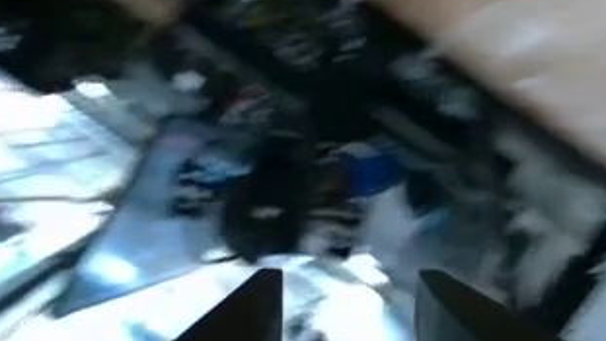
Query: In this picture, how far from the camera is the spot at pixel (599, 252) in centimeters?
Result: 75.7 cm
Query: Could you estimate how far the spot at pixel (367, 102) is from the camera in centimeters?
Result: 81.2 cm
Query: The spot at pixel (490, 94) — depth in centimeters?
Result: 74.2 cm
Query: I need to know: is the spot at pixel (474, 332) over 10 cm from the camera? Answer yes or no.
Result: No
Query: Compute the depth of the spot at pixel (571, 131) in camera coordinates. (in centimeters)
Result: 67.8 cm
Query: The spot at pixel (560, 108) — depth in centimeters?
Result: 61.4 cm
